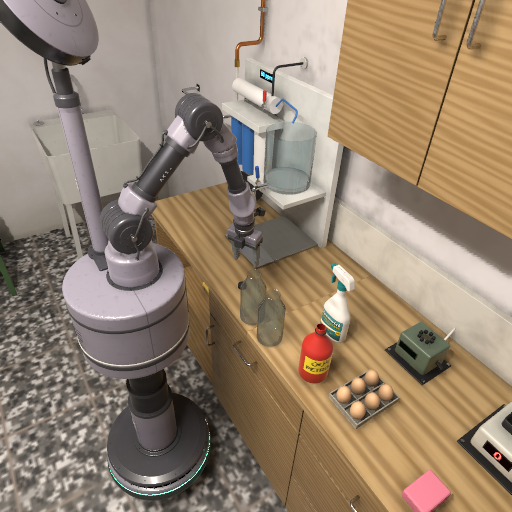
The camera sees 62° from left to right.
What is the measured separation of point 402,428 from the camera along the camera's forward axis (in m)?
1.186

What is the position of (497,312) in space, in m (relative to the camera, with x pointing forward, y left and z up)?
(1.277, -0.730, -0.171)

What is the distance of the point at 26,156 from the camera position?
9.574 feet

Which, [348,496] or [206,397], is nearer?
[348,496]

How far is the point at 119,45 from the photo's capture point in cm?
285.2

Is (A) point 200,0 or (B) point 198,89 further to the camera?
(B) point 198,89

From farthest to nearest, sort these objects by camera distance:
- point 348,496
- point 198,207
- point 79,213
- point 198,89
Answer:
point 79,213 > point 198,89 > point 198,207 > point 348,496

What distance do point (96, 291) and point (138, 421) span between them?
2.174ft

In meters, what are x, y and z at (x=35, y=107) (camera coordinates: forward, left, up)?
(2.784, 1.454, 0.979)

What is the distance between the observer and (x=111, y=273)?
1171 mm

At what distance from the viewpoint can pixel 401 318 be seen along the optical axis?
4.982 ft

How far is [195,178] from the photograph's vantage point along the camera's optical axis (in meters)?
3.075

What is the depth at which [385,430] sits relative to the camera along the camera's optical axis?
3.869 ft

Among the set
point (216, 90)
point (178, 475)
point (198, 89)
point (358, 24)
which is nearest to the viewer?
point (358, 24)

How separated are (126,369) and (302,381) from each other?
0.525 meters

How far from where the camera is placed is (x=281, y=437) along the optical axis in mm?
1506

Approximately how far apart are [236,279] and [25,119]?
209.3cm

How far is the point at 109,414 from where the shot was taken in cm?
211.3

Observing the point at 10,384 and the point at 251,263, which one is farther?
the point at 10,384

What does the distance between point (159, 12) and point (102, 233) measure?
2.115 m

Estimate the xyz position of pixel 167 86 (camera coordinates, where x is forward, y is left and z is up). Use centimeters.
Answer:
(298.6, 62.6, 119.9)

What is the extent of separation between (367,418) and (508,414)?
36.9cm

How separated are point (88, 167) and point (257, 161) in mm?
894
